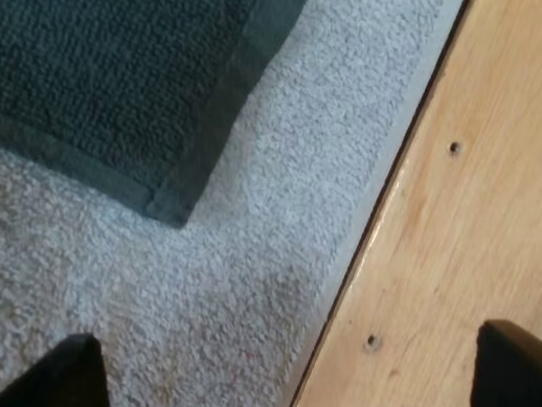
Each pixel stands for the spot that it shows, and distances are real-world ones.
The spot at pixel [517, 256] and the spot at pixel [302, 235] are eight centimetres apart.
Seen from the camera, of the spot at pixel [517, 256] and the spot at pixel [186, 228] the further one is the spot at pixel [517, 256].
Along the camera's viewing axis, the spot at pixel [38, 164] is sixteen centimetres out.
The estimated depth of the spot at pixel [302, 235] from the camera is nineteen centimetres.
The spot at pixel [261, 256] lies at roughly nineteen centimetres from the camera.
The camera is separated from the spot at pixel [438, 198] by twenty centimetres.
